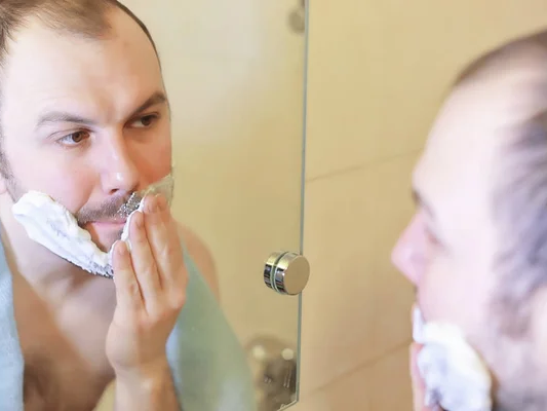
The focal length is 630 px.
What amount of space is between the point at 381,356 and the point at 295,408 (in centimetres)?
19

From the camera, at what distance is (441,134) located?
478mm

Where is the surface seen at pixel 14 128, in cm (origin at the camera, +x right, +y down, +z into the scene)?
(-18, -5, 45)

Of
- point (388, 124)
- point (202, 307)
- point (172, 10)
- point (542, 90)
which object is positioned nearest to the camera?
point (542, 90)

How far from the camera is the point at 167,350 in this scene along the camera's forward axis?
1.88 ft

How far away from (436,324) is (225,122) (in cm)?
26

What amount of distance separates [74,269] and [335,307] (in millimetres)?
489

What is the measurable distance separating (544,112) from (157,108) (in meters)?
0.29

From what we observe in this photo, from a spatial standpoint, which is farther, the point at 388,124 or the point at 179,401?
the point at 388,124

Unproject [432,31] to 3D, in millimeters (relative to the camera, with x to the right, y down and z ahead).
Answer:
(235, -257, 922)

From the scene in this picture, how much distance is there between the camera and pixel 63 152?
0.46 meters

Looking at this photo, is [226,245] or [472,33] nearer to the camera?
[226,245]

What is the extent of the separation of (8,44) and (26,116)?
2.0 inches

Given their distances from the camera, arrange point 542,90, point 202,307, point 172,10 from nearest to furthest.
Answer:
point 542,90 → point 172,10 → point 202,307

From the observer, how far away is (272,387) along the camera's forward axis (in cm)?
75

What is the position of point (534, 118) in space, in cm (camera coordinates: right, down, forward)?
(17, -6, 41)

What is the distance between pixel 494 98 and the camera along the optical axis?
438 mm

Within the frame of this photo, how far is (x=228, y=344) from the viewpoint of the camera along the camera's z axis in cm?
65

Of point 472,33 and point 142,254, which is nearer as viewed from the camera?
point 142,254

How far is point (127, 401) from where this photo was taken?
21.9 inches

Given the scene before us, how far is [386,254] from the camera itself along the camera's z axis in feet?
3.16

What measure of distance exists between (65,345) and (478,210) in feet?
1.12

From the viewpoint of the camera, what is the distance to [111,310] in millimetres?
523
